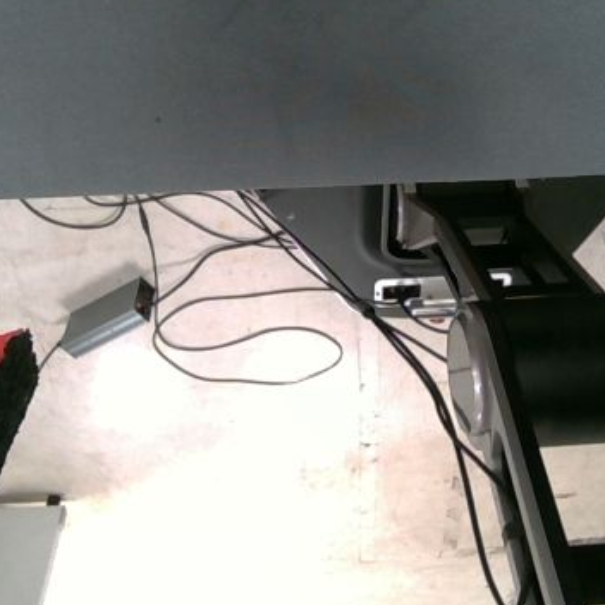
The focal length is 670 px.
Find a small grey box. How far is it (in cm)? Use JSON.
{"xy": [122, 310], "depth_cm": 143.6}
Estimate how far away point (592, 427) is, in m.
0.517
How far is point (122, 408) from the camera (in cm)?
176.7
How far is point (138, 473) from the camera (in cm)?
195.2
